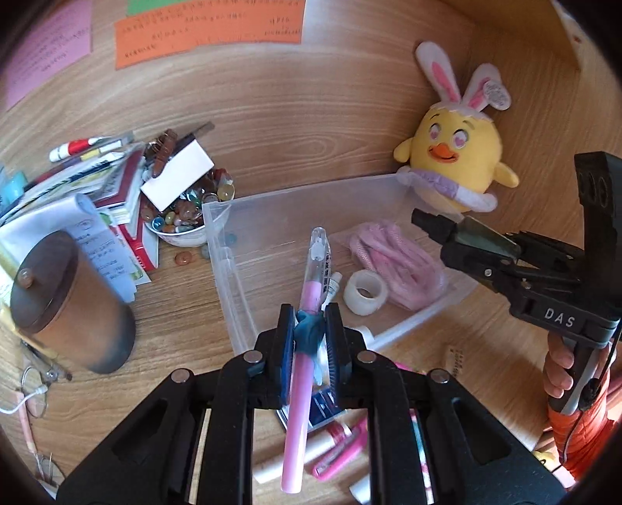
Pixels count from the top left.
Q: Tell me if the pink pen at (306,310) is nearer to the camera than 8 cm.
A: no
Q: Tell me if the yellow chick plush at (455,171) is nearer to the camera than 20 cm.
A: no
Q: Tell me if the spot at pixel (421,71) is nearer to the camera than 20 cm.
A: no
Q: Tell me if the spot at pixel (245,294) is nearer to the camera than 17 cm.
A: no
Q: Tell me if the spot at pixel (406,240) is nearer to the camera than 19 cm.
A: no
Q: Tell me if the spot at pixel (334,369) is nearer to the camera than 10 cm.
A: yes
